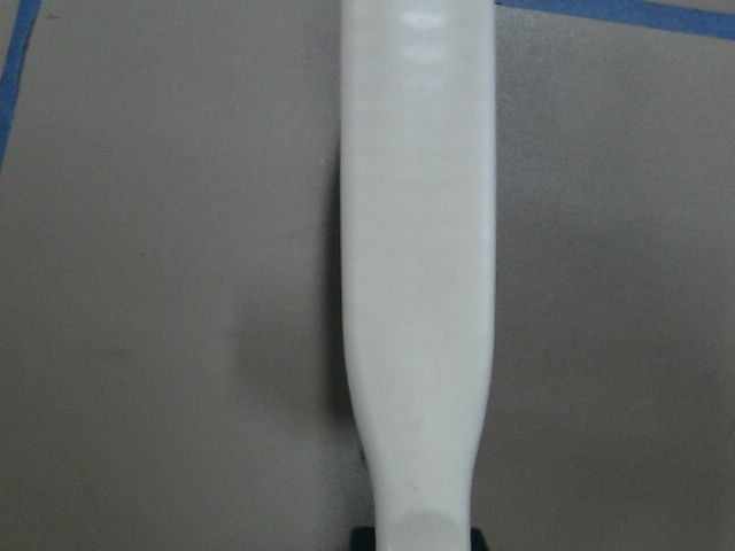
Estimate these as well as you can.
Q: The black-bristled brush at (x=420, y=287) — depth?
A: The black-bristled brush at (x=420, y=287) sits about 121 mm away.
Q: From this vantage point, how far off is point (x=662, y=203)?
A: Close to 205 mm.
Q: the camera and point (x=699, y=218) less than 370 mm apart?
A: yes
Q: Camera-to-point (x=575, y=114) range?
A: Approximately 209 mm.
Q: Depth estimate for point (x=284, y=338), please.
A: It's 212 mm away.
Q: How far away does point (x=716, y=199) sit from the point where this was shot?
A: The depth is 204 mm.
